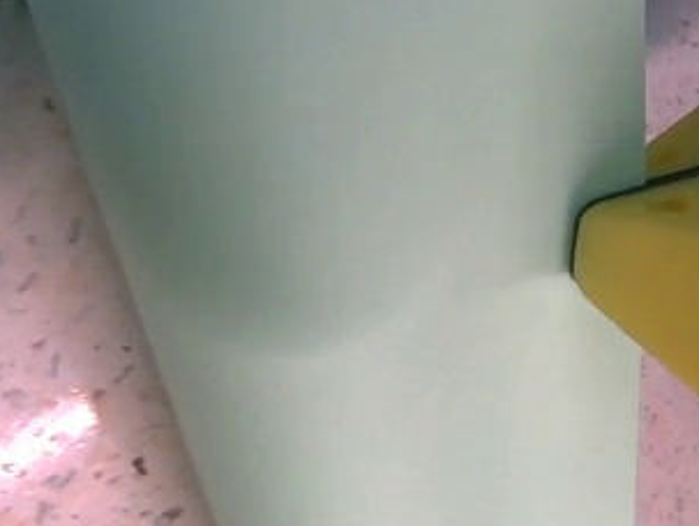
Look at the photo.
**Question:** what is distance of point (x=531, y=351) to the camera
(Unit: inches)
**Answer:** about 5.6 inches

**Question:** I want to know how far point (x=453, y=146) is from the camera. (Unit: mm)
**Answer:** about 117 millimetres

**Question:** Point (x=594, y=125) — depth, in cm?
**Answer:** about 13.4 centimetres

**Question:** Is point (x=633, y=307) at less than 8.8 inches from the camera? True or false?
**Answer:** true

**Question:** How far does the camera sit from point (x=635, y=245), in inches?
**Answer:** about 5.2 inches

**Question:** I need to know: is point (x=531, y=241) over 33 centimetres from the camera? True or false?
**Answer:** false

